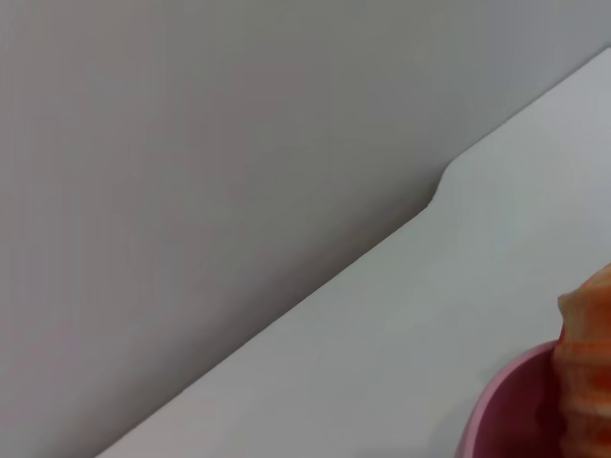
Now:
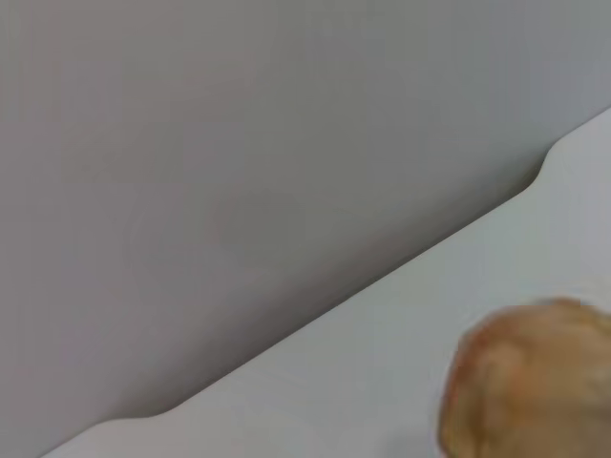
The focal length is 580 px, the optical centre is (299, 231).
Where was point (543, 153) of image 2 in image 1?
[440, 172]
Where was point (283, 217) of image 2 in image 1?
[193, 252]
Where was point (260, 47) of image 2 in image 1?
[150, 94]
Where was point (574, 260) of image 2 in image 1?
[470, 270]
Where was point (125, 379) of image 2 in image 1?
[45, 429]
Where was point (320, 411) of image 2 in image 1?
[243, 440]
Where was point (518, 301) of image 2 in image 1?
[423, 314]
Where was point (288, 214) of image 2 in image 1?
[199, 249]
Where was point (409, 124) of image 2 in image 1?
[308, 155]
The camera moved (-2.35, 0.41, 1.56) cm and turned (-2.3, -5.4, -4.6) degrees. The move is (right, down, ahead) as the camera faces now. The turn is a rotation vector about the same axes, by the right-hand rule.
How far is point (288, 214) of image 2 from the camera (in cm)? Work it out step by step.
Same point in image 1: (199, 249)
Lens distortion: small
Corrected for the turn = (199, 249) rotated by (2.3, 5.4, 4.6) degrees = (254, 220)
Parallax in x = 254 - 288 = -34 px
Pixels from centre = 254 - 299 = -45 px
Depth = (focal length × move right - pixels from centre × move ahead) / parallax = (580 × (-2.35) - (-45) × 1.56) / (-34) = (-1363 - (-70.2)) / (-34) = -1292.8 / (-34) = 38.0 cm
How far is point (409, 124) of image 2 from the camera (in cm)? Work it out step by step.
Same point in image 1: (308, 155)
Lens distortion: small
Corrected for the turn = (308, 155) rotated by (2.3, 5.4, 4.6) degrees = (370, 134)
Parallax in x = 370 - 409 = -39 px
Pixels from centre = 370 - 299 = 71 px
Depth = (focal length × move right - pixels from centre × move ahead) / parallax = (580 × (-2.35) - 71 × 1.56) / (-39) = (-1363 - 110.76) / (-39) = -1473.76 / (-39) = 37.8 cm
